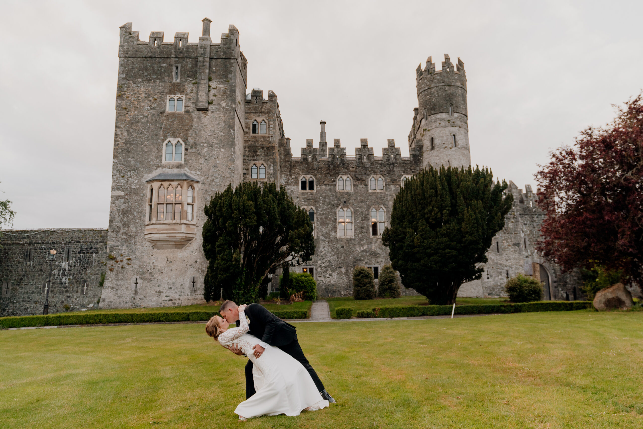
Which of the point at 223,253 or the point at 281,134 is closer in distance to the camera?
the point at 223,253

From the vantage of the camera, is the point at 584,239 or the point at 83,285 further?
the point at 83,285

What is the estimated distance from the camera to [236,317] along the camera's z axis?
6141 mm

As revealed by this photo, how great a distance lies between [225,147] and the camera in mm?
27094

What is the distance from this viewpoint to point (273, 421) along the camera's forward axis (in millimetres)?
5617

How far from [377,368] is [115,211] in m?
22.9

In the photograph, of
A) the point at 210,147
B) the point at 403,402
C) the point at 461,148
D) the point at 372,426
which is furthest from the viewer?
the point at 461,148

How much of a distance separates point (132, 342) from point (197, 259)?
1210cm

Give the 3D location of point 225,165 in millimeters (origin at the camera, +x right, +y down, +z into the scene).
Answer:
(-6621, -3393, 26844)

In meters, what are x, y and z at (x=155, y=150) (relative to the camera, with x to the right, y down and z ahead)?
(-11.37, -4.36, 26.56)

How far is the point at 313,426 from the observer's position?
5.41 meters

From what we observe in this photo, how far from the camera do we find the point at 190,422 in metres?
5.71

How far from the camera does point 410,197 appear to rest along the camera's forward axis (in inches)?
938

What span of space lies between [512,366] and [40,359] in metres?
12.3

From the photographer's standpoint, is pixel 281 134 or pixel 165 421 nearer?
pixel 165 421

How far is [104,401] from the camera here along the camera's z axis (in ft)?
22.2

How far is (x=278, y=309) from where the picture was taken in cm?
2239

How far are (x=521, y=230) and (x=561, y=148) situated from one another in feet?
51.5

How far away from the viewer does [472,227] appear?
21203mm

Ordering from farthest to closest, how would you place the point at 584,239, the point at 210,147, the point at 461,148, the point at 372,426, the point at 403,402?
the point at 461,148, the point at 210,147, the point at 584,239, the point at 403,402, the point at 372,426

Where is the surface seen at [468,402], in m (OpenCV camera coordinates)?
(2.42, 3.09, 6.36)

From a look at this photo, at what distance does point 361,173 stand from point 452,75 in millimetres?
11313

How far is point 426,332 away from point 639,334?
629 cm
